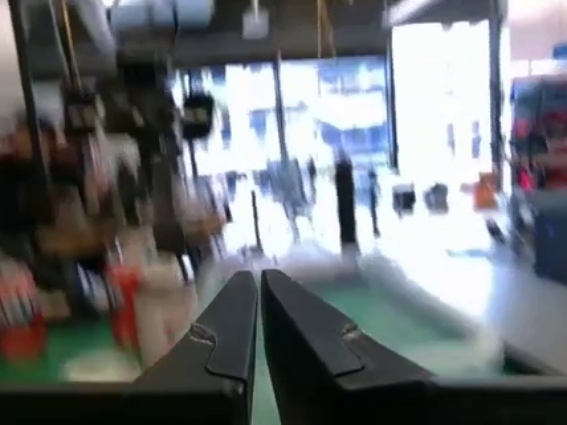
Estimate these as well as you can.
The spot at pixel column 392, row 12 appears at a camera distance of 3.79 meters.
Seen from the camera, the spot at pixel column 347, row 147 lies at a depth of 3.82 meters.
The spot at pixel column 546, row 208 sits 2.70 meters from the camera.
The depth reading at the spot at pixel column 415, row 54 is 3.81 meters.
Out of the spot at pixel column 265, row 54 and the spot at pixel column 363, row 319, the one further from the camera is the spot at pixel column 265, row 54.
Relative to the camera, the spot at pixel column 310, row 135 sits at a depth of 3.76 meters.
